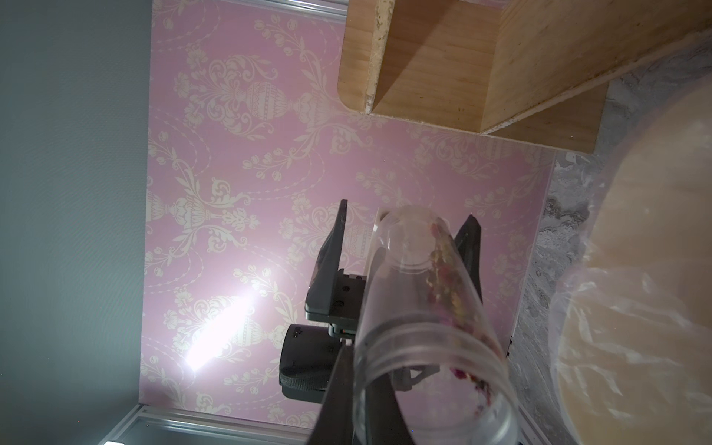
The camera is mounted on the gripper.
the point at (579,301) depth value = 6.6 inches
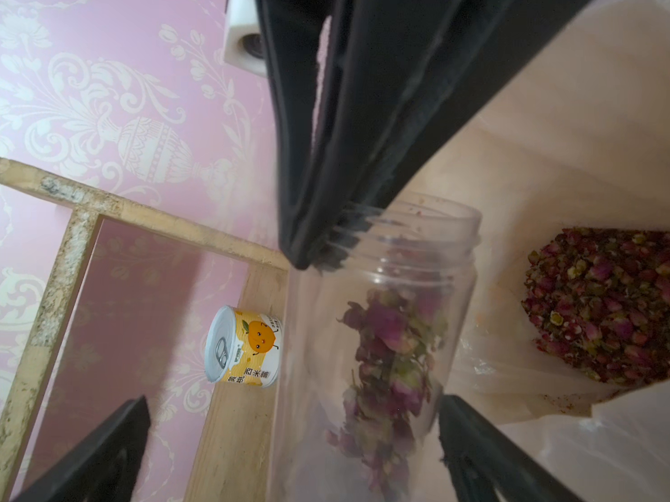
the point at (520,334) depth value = 13.3 inches
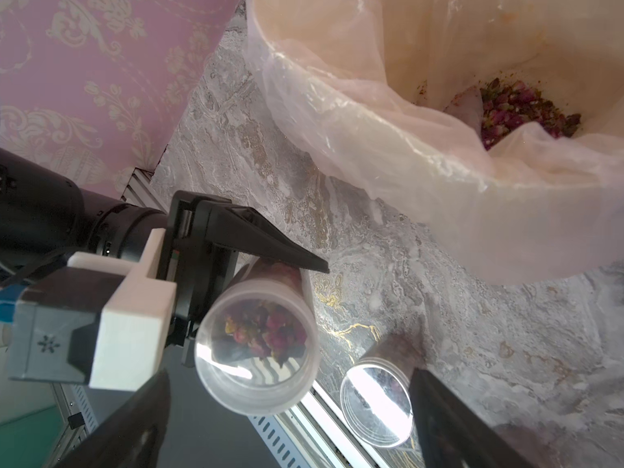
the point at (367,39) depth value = 6.1 inches
